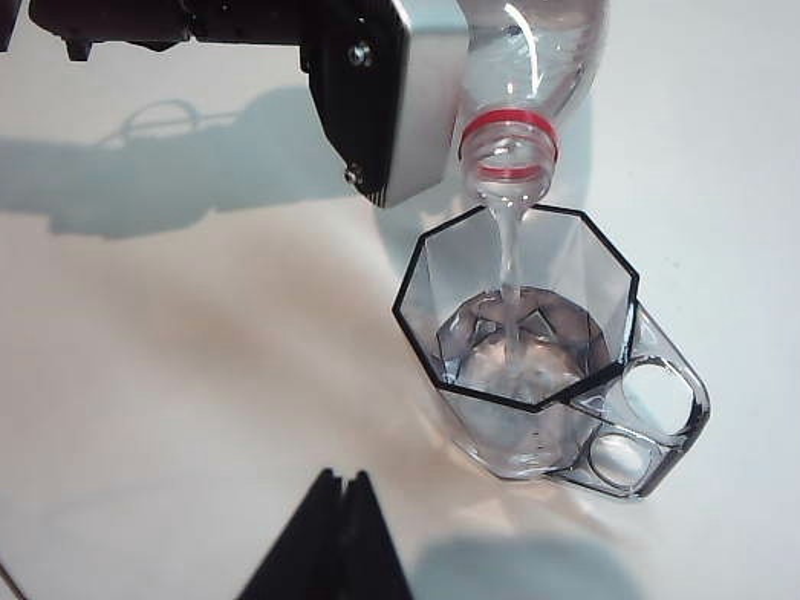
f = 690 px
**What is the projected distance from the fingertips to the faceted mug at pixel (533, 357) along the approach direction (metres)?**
The faceted mug at pixel (533, 357) lies ahead of the gripper tips, along the gripper axis, by 0.182 m.

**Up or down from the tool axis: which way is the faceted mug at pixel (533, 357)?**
For pointing at the faceted mug at pixel (533, 357), the required vertical shift in the gripper's own frame is down.

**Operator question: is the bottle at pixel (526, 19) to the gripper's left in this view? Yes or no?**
no

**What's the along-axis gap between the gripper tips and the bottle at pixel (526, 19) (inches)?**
The approach depth from the fingertips to the bottle at pixel (526, 19) is about 6.1 in.

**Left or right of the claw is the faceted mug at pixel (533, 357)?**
Horizontally, the faceted mug at pixel (533, 357) is offset from the gripper to the right.

